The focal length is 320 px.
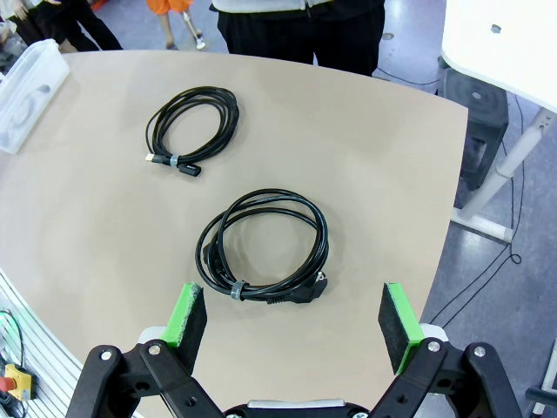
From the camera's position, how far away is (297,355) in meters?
0.34

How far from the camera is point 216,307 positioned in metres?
0.38

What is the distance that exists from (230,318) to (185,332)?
0.28 m

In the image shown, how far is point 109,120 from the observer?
54.3 centimetres

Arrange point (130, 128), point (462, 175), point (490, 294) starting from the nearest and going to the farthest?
point (130, 128), point (490, 294), point (462, 175)

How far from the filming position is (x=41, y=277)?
0.45 meters

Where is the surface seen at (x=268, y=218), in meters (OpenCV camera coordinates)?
(-0.016, -0.001, 0.403)

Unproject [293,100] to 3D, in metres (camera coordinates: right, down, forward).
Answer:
(0.020, -0.183, 0.461)

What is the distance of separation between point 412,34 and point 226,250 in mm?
1948

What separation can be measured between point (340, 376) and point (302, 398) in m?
0.05

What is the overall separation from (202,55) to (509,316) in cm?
140.3

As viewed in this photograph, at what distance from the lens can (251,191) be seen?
0.42 meters

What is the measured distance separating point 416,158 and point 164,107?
413 millimetres

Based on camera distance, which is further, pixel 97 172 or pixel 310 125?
pixel 97 172

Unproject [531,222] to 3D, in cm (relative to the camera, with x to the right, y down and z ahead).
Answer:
(114.5, 1.7, 110.3)

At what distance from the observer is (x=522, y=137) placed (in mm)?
617

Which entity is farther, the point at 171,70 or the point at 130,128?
the point at 171,70

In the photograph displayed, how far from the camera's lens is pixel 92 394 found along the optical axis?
0.226ft

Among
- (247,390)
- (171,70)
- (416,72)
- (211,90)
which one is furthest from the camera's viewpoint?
(416,72)

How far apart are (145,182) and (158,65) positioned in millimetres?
285

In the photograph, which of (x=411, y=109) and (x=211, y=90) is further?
(x=211, y=90)

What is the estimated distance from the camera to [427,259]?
1.133ft

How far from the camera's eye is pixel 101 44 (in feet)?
5.31
